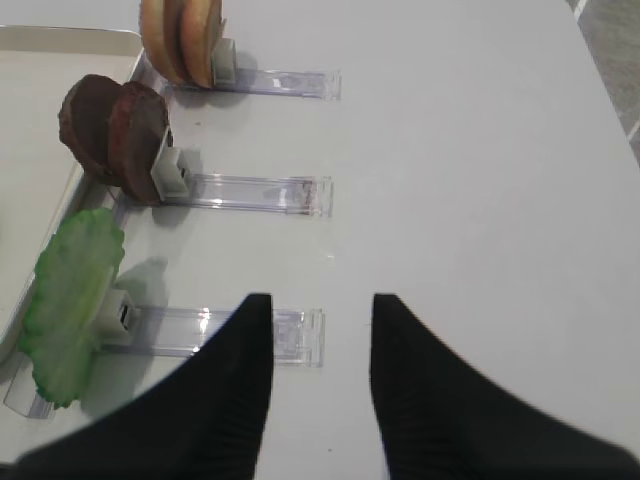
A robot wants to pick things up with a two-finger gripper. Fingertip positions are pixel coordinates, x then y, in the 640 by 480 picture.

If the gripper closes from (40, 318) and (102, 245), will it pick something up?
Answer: No

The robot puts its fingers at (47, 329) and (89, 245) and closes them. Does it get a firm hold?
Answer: No

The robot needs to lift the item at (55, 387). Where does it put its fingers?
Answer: [[21, 283], [118, 286]]

